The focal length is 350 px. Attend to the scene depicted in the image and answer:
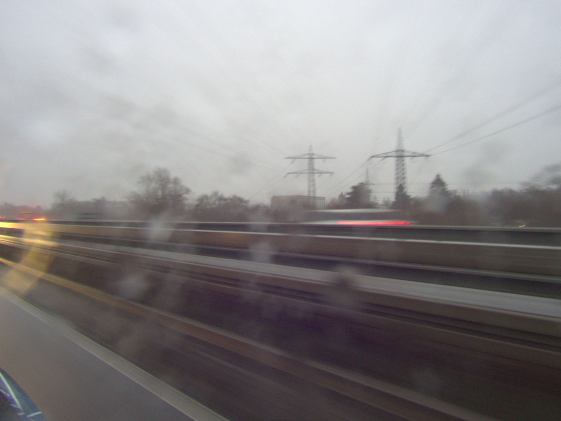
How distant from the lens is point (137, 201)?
73.7m

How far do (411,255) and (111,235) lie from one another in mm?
5705

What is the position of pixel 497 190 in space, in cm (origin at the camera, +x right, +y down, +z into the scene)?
(210, -19, 336)

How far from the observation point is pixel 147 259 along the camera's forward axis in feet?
34.7

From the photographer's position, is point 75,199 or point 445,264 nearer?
point 445,264

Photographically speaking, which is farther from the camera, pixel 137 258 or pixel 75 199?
pixel 75 199

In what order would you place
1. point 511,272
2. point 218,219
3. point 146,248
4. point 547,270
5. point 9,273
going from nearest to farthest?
point 547,270
point 511,272
point 146,248
point 9,273
point 218,219

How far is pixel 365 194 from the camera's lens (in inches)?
175

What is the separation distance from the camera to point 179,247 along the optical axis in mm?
7605

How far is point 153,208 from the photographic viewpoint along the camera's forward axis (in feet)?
140

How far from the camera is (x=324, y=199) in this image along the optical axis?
486 cm

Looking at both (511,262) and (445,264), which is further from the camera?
(445,264)

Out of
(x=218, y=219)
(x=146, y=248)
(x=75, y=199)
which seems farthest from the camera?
(x=75, y=199)

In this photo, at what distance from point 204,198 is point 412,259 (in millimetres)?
61684

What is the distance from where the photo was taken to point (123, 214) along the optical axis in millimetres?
45783

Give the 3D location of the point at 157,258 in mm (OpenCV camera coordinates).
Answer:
(-3746, 1415, 10713)

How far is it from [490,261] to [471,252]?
0.45 ft

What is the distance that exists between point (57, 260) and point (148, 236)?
18.0 feet

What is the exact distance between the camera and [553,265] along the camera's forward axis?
2.27 metres

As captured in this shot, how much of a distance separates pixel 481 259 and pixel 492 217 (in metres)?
1.25

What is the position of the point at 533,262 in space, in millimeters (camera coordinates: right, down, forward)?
(1694, 339, 2329)

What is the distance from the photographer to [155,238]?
5510 millimetres

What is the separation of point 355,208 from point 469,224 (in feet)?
4.88
